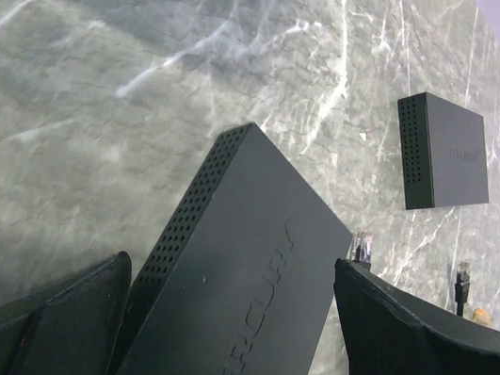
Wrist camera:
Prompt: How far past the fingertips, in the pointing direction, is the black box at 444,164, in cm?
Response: Roughly 17 centimeters ahead of the tips.

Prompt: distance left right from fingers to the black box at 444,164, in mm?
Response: Approximately 184 millimeters right.

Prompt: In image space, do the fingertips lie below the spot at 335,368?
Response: No.

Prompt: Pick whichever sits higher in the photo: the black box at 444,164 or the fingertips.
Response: The black box at 444,164 is higher in the photo.

